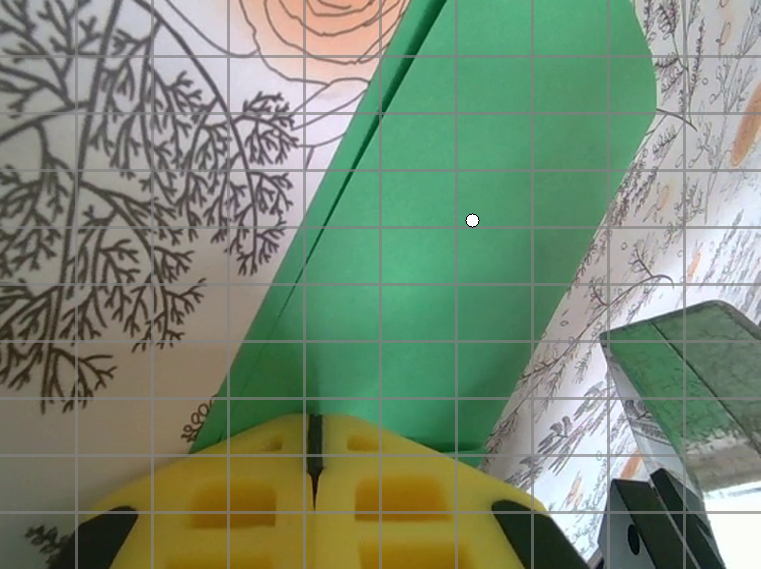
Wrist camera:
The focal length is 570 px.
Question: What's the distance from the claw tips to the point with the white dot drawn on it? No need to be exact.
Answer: 5 cm

